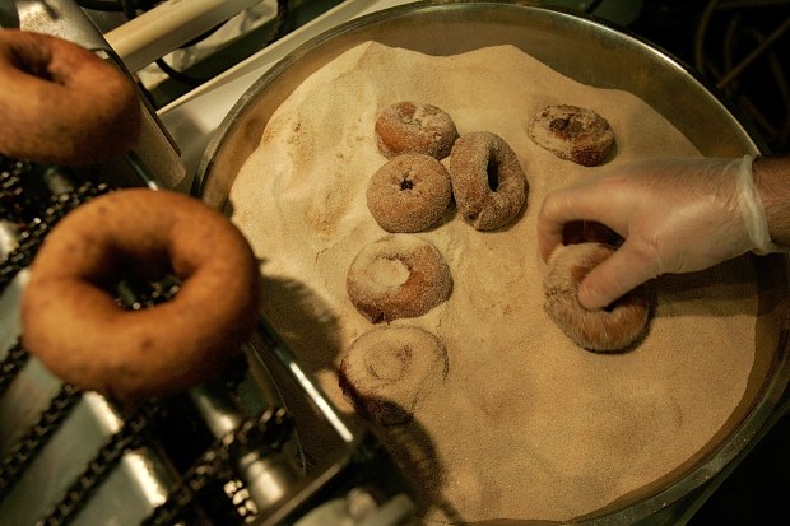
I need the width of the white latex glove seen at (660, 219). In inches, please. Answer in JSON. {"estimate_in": 3.3}
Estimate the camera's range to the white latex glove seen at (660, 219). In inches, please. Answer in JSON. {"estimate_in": 22.5}
